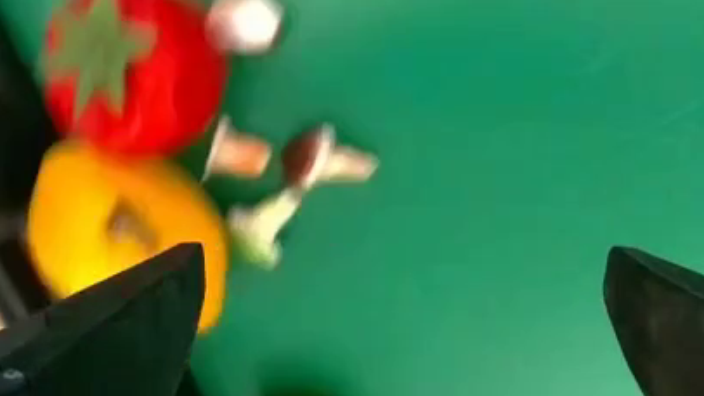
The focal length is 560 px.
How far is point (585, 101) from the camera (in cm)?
23.2
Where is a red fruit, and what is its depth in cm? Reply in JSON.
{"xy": [134, 65], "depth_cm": 20.7}
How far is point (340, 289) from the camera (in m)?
0.280
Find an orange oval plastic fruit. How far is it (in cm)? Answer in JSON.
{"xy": [115, 209], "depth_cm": 22.0}
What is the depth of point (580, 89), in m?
0.230
